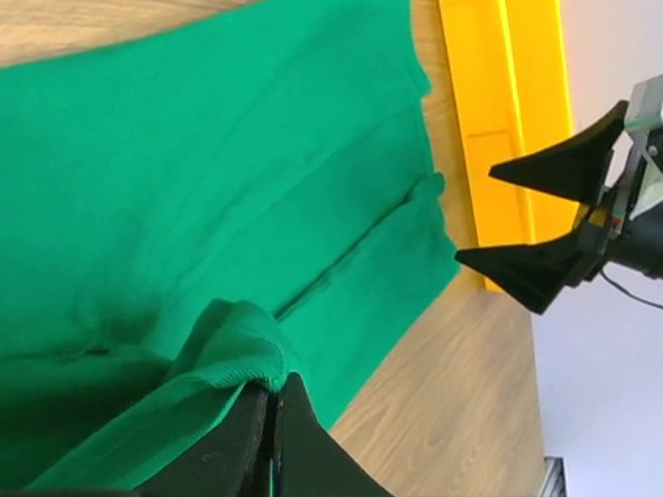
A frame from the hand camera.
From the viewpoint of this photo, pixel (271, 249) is 36.2 cm away.
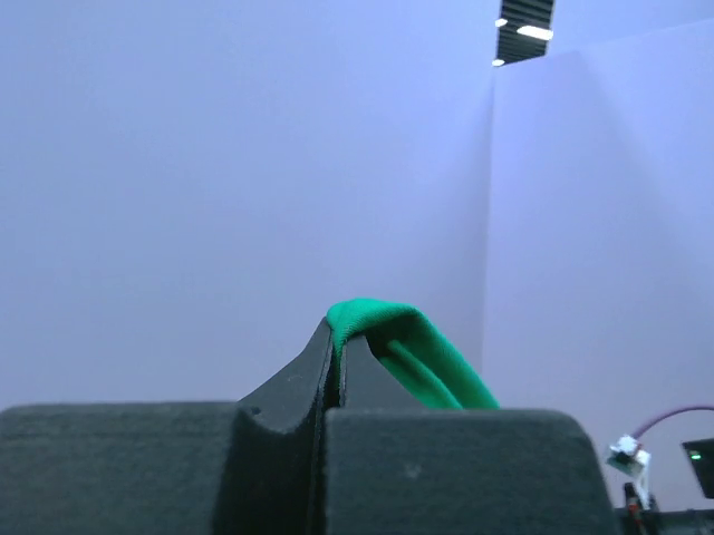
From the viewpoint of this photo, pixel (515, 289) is 96.4 cm away.
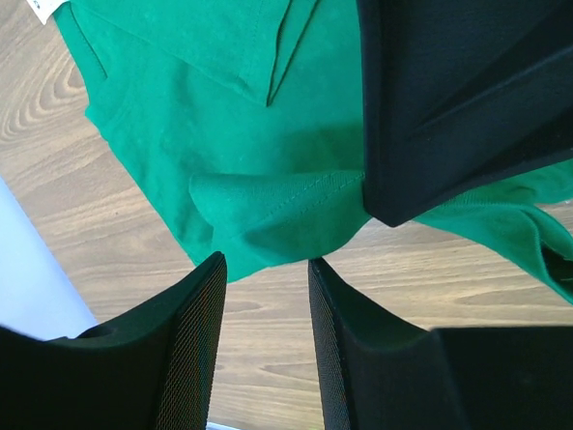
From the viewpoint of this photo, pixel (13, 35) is 28.5 cm away.
